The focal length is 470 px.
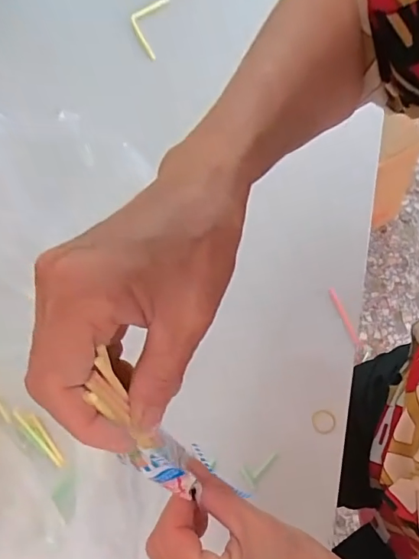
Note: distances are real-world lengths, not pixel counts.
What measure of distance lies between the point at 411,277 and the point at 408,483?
3.125 feet

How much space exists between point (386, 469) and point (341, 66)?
279 millimetres

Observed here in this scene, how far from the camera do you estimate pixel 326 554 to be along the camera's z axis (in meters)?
0.23

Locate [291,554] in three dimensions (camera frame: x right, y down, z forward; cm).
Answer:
(4.3, 15.0, 22.0)

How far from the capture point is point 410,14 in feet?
0.97

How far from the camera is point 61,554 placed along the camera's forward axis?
0.33 m

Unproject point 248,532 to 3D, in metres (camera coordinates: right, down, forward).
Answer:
(0.019, 0.138, 0.227)

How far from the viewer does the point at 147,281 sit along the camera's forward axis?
0.20 meters

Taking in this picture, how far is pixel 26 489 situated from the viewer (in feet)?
1.22

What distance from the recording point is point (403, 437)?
340 mm

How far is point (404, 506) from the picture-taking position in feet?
1.03

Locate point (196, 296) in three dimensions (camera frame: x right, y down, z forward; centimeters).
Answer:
(-0.4, 1.2, 20.8)

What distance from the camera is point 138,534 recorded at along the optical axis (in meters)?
0.34

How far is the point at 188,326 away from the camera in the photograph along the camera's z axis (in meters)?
0.21
